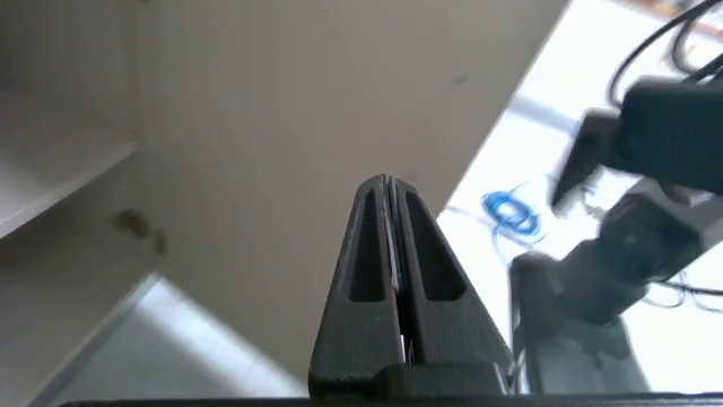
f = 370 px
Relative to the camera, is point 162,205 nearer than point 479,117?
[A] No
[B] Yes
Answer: [A] No
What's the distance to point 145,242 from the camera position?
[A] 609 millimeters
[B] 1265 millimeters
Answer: [A] 609 millimeters
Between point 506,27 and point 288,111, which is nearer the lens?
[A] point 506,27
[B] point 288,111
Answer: [A] point 506,27
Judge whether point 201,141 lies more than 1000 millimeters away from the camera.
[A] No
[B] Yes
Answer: [A] No
